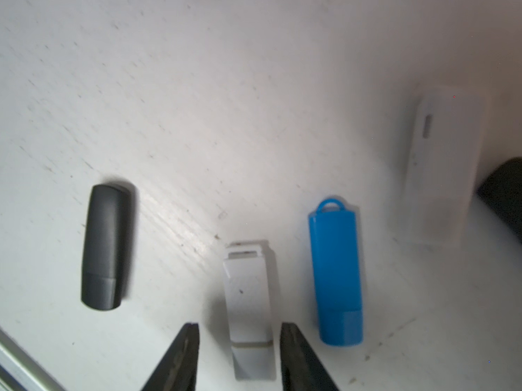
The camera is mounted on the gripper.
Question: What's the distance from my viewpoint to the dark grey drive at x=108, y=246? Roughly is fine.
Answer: 10 cm

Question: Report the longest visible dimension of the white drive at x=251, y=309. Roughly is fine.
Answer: 6 cm

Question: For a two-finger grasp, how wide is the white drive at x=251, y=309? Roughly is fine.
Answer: 2 cm

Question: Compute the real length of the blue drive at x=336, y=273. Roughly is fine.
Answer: 5 cm

